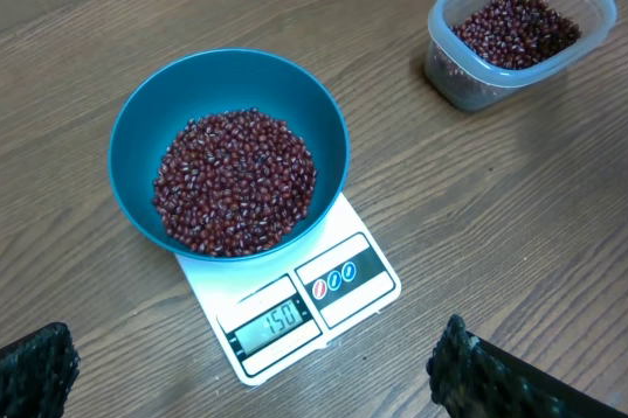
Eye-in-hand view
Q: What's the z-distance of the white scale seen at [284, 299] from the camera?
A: 307 mm
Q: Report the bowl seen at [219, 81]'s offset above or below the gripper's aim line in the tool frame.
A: up 30 mm
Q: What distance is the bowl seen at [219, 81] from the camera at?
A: 314 mm
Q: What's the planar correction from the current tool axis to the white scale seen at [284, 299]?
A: right 19 mm, then down 127 mm
